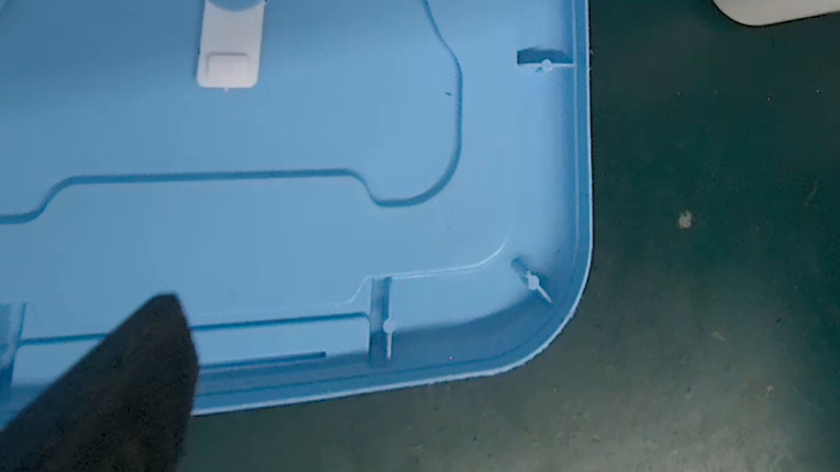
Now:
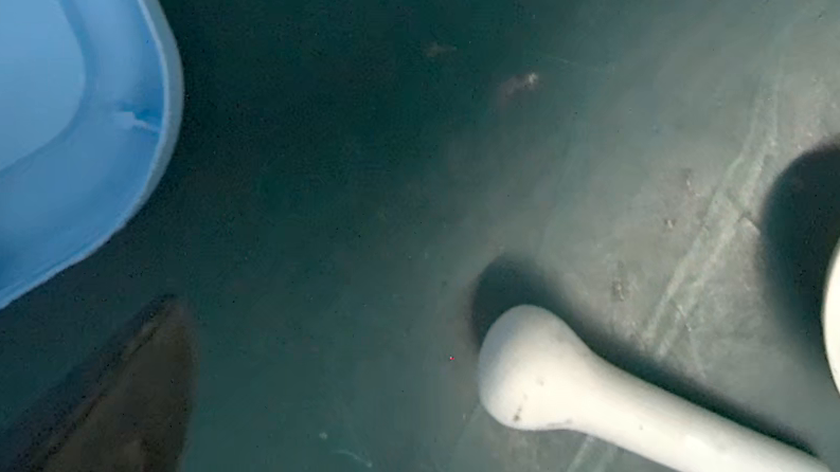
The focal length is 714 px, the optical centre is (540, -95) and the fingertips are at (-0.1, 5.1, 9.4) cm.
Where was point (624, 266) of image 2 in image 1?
out of view
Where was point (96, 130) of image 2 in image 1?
[499, 277]
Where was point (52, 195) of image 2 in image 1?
[442, 308]
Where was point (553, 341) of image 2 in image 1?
out of view
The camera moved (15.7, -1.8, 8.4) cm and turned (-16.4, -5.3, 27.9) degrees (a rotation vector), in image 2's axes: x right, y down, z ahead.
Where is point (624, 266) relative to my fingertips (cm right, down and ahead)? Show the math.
Same point in image 1: out of view, so can't triangulate
Depth by eye ≈ 18.7 cm
Right of the camera ≈ 2.2 cm
Down from the camera ≈ 8.8 cm
From the fingertips = (right, down, depth) - fingertips = (2.2, 8.8, 18.7) - (-0.1, 5.1, 9.4) = (2.3, 3.7, 9.3) cm
Between the fingers? no
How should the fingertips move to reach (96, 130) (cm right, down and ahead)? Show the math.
Same point in image 1: (499, 277)
Lens distortion: small
Corrected for the turn = (499, 277) rotated by (16.4, 5.3, -27.9) degrees = (681, 18)
Parallax in x = 681 - 96 = 585 px
Pixels from centre = 681 - 540 = 141 px
Depth = (focal length · move right - pixels from centre · move ahead) / parallax = (714 · 15.7 - 141 · 8.4) / 585 = (11209.8 - 1184.4) / 585 = 10025.4 / 585 = 17.1 cm
Right of the camera ≈ -10.6 cm
Down from the camera ≈ 5.0 cm
From the fingertips = (right, down, depth) - fingertips = (-10.6, 5.0, 17.1) - (-0.1, 5.1, 9.4) = (-10.5, -0.1, 7.7) cm
Between the fingers? no
